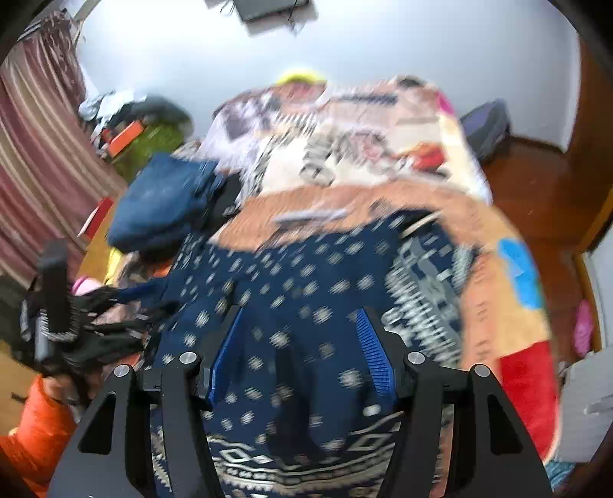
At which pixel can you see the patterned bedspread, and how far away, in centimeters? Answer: (345, 126), 56 centimeters
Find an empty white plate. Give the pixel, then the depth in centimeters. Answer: Empty white plate not visible
